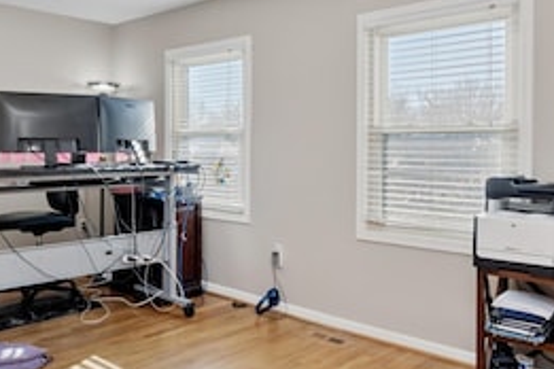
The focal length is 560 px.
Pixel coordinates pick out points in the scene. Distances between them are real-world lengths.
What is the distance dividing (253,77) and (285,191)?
897 mm

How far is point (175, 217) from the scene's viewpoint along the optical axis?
4.23 metres

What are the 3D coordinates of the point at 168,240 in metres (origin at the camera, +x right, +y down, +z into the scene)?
(-0.83, 0.41, 4.21)

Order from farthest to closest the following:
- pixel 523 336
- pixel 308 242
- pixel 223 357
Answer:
pixel 308 242, pixel 223 357, pixel 523 336

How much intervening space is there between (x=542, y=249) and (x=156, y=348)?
210cm

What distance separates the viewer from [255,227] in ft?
14.1

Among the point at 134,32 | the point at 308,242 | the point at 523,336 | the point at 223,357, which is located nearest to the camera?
the point at 523,336

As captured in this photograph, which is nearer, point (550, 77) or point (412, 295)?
point (550, 77)

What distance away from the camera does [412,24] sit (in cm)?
340

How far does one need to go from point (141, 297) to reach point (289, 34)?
2269 mm

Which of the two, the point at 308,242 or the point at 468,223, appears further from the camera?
the point at 308,242

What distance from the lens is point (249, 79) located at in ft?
13.9

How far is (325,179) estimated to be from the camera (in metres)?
3.86

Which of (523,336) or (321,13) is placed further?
(321,13)

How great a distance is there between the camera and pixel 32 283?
349cm

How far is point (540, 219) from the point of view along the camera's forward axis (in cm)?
259

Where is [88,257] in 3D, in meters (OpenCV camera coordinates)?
(-1.30, 0.49, 3.75)

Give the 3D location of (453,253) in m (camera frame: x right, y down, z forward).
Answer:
(0.96, 0.37, 3.31)

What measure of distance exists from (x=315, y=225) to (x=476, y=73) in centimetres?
143

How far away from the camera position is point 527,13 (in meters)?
2.97

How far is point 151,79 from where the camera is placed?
5024 mm

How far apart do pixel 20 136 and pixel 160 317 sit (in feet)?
5.22

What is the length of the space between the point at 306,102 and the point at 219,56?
97cm
